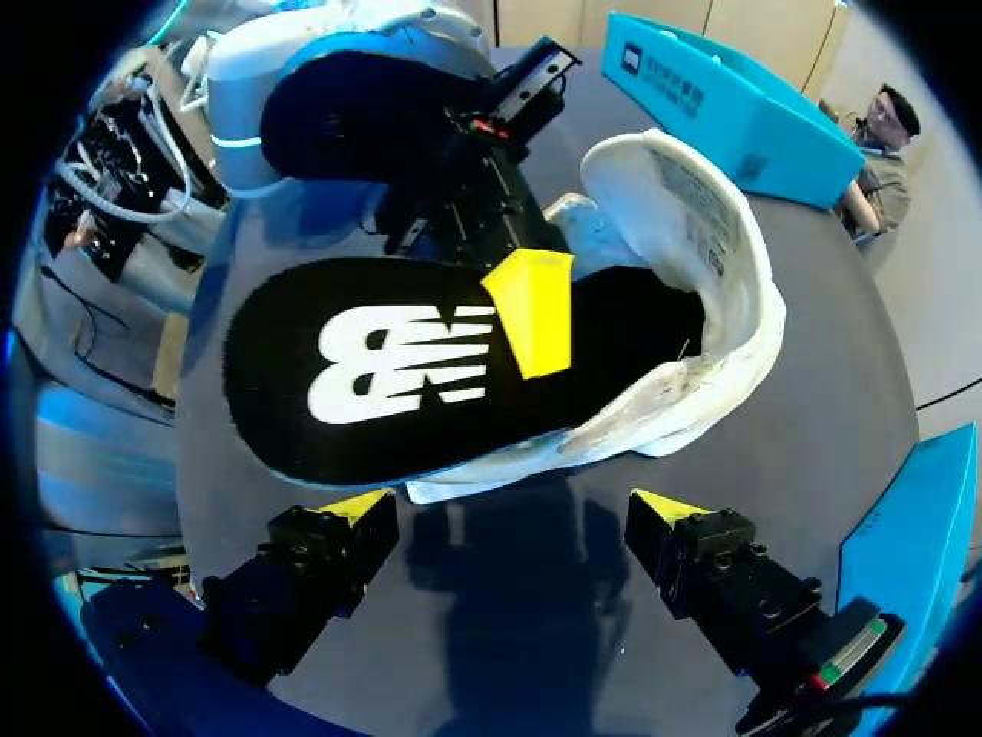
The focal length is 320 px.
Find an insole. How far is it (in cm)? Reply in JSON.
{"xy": [370, 367], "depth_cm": 6.9}
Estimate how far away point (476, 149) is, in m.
0.089
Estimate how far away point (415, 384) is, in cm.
7.5
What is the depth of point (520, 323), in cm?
9.2
